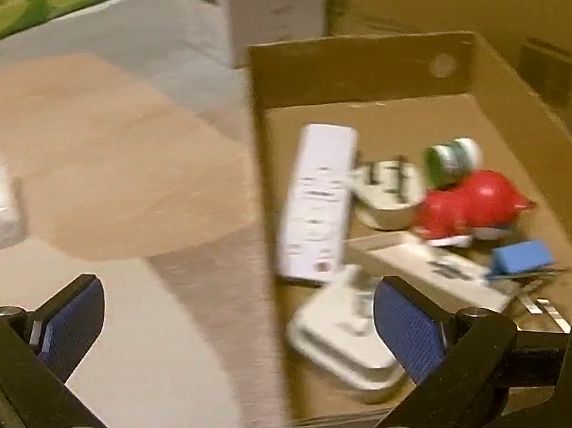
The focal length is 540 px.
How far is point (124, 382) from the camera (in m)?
0.275
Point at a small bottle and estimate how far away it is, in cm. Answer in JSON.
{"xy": [452, 158], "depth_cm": 36.3}
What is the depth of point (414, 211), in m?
0.342
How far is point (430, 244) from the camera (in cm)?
31.8
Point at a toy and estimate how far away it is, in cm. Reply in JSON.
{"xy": [473, 205], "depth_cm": 31.1}
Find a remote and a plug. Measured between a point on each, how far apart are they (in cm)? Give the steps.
Remote: pixel (317, 205), depth ~ 35.4 cm
Plug: pixel (386, 194), depth ~ 35.0 cm
Gap across the image ~ 4.6 cm
Depth gap = 35.4 - 35.0 = 0.4 cm
Straight-line distance = sqrt(gap across the image**2 + depth gap**2) = sqrt(4.6**2 + 0.4**2) = 4.6 cm
